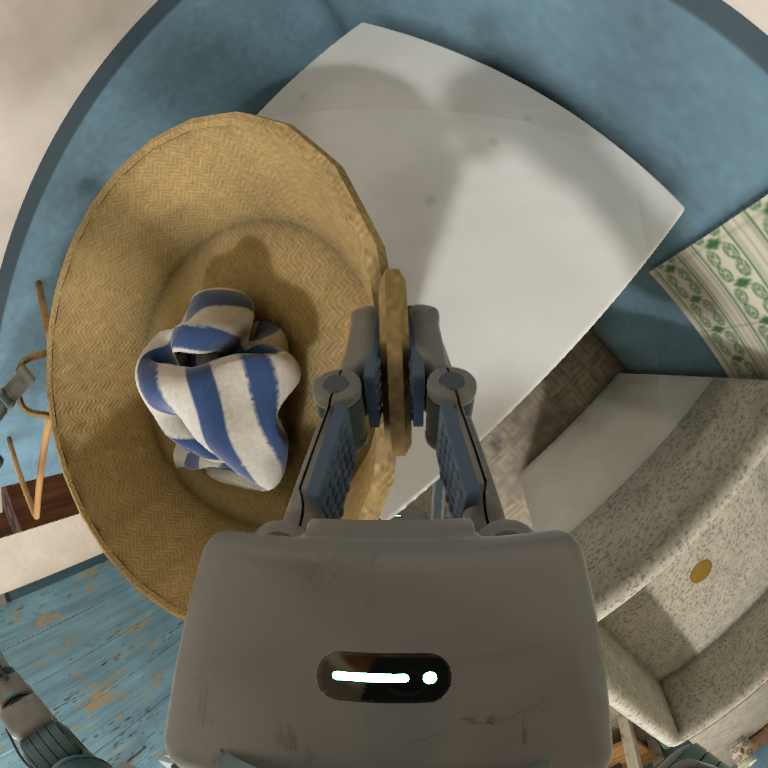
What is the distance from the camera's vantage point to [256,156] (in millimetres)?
226

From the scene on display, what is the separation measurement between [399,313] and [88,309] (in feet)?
1.41

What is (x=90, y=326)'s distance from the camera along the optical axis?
328 mm

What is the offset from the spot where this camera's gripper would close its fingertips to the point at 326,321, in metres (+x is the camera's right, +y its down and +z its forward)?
(-0.058, -0.045, 0.185)

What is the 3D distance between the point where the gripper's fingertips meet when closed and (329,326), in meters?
0.20

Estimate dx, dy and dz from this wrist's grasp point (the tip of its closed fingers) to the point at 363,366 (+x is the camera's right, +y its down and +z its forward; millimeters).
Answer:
(-11, 7, -23)

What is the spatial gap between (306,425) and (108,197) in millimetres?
330

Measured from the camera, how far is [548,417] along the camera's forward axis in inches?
44.03

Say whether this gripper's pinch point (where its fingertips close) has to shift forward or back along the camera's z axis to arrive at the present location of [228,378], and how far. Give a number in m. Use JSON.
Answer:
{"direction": "forward", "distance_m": 0.126}

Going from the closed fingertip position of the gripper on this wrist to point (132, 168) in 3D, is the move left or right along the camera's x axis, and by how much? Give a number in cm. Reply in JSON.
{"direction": "left", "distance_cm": 25.2}

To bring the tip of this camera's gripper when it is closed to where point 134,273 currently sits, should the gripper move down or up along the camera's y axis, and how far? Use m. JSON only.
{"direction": "up", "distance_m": 0.125}

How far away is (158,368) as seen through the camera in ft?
0.82

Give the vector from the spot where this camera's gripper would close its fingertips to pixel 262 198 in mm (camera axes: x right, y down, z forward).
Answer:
(-124, -169, 161)

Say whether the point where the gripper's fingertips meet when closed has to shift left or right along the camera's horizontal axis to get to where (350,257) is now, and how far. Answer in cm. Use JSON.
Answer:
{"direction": "left", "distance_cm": 3.2}

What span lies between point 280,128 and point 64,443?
1.369 ft

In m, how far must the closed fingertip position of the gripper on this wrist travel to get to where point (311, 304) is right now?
0.21

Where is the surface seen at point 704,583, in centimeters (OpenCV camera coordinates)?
(68.5, 42.6, 43.4)

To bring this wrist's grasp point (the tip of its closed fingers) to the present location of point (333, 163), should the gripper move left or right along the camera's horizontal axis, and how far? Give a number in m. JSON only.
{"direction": "left", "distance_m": 0.032}

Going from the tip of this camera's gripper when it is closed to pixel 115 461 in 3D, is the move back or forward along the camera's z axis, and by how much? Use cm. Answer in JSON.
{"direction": "forward", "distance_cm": 20.8}

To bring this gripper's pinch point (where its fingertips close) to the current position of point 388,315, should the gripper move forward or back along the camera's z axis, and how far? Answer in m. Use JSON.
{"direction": "back", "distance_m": 0.019}
